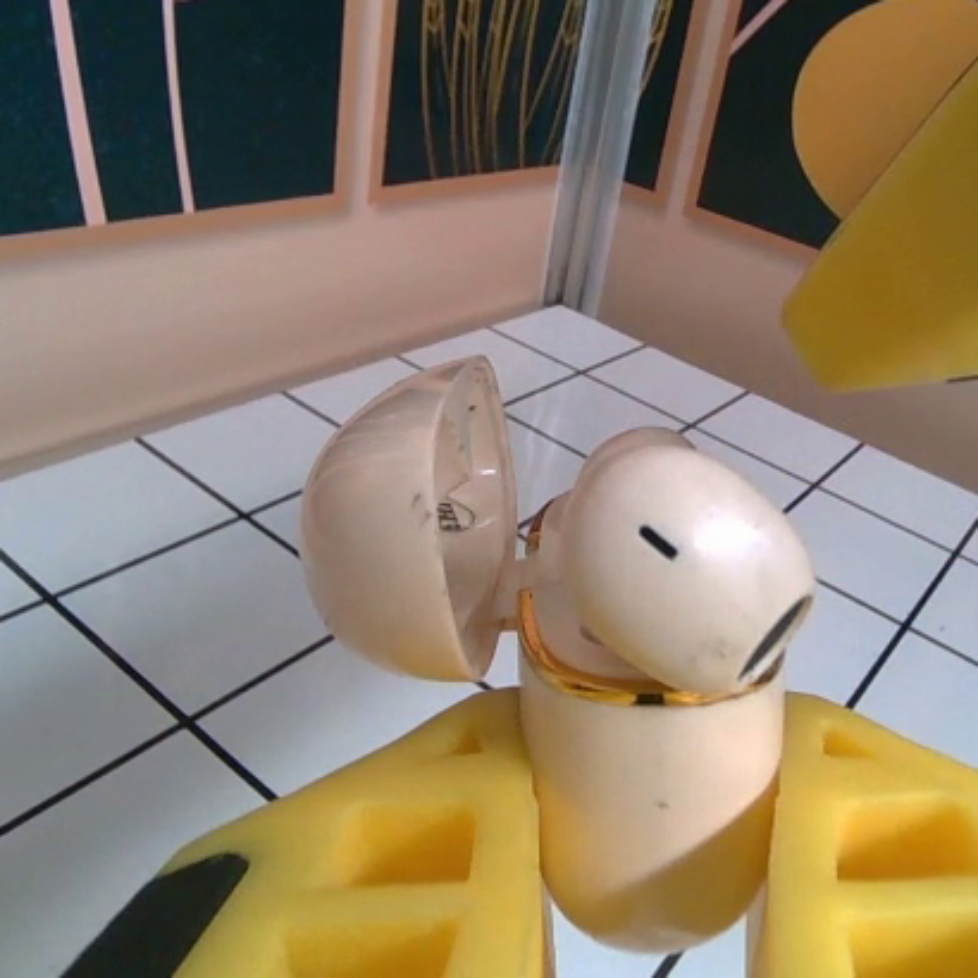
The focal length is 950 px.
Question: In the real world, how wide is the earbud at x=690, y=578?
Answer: 0.019 m

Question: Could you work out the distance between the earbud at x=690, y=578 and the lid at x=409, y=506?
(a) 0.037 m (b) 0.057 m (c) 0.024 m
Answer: a

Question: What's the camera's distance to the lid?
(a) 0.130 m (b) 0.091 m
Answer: b

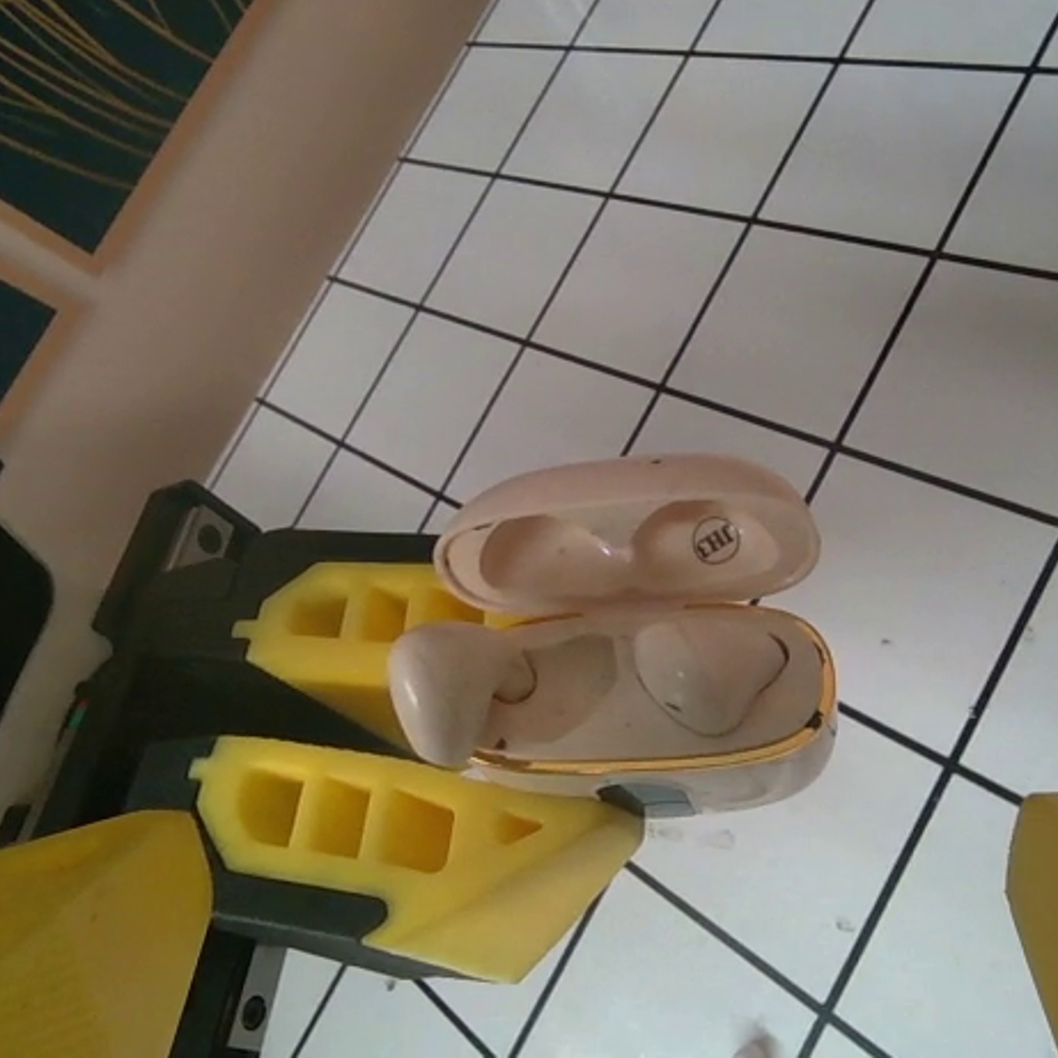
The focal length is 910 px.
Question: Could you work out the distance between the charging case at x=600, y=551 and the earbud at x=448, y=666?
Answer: 0.027 m

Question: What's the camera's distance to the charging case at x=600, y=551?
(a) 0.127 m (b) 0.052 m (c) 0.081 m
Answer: a

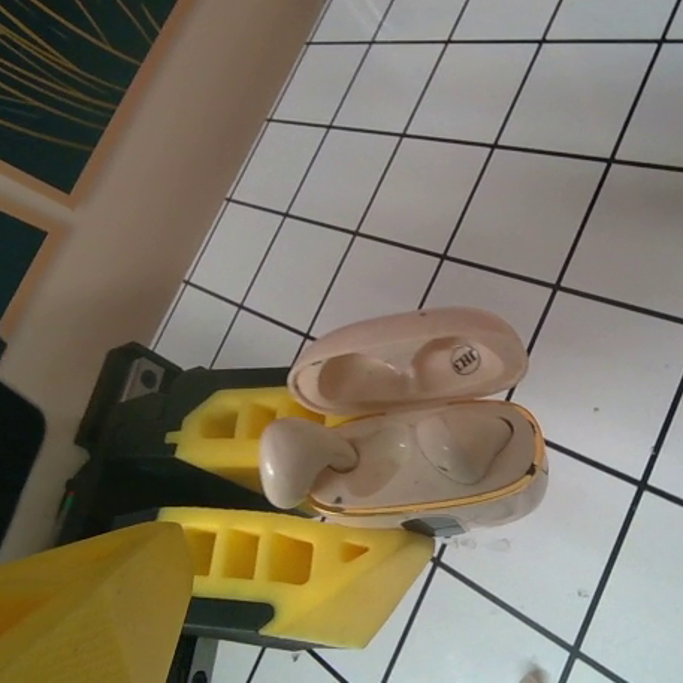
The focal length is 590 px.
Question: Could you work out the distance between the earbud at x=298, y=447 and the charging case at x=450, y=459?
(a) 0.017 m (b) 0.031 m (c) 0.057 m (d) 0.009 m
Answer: b

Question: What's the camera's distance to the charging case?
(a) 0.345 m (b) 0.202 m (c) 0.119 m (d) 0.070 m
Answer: c

